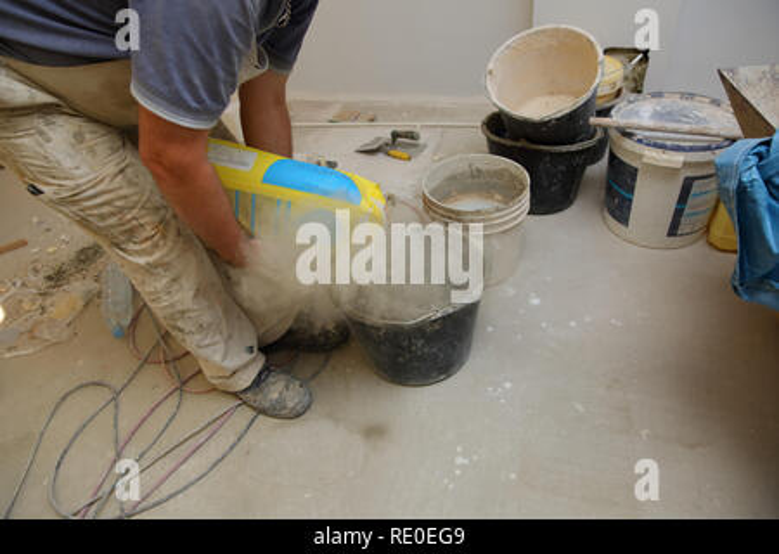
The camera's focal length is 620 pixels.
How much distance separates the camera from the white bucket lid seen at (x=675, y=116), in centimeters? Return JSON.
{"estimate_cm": 155.9}
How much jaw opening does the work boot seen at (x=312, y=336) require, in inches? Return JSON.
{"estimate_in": 3.7}
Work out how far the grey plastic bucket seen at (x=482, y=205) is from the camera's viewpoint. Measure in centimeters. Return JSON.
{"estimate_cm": 169.5}
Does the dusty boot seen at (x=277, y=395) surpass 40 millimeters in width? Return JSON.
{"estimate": true}
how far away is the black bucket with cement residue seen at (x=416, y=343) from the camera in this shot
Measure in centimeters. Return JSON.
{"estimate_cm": 128.4}
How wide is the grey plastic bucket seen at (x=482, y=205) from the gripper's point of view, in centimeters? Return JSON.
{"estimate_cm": 26.5}
